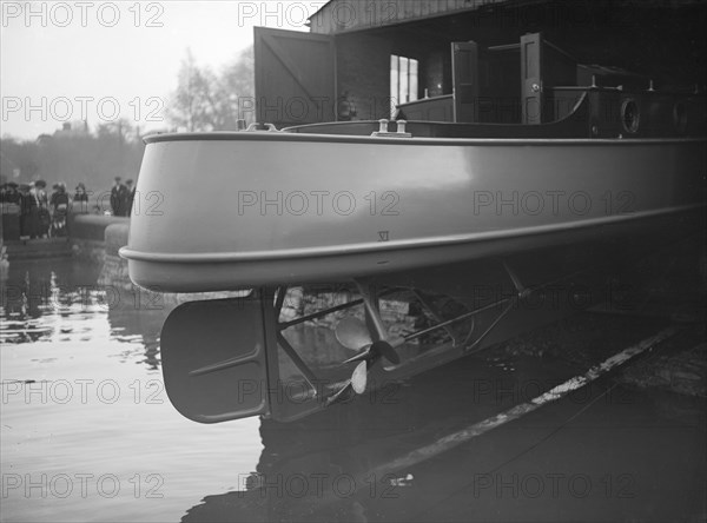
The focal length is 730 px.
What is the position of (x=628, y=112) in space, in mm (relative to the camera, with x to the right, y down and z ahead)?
(2201, -1192, 5805)

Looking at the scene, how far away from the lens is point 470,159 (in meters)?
4.23

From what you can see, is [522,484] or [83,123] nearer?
[522,484]

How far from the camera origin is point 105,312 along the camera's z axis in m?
9.33

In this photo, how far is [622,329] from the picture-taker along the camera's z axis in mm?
7074

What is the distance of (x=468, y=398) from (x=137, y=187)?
2953 millimetres

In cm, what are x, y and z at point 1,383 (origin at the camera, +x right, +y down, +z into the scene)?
(-283, 98, 583)

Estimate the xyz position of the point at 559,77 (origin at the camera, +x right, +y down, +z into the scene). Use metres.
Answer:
(1.68, -1.51, 5.94)

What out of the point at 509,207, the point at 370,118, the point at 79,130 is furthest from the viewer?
the point at 79,130

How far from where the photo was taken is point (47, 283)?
453 inches

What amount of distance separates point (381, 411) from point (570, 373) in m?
1.79

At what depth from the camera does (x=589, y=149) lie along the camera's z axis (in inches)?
196

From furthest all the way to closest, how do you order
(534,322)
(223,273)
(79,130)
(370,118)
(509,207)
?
(79,130) > (370,118) > (534,322) > (509,207) > (223,273)

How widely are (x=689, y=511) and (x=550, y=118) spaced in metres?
3.07

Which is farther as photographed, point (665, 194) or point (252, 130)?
point (665, 194)

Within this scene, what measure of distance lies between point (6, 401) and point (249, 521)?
9.05ft

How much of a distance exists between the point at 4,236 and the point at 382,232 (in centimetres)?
1323

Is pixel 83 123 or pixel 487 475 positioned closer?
pixel 487 475

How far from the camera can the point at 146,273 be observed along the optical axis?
380cm

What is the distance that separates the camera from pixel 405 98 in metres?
8.43

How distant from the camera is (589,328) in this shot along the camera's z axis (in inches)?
278

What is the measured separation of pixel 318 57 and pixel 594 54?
3825mm

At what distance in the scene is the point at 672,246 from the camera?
765 centimetres
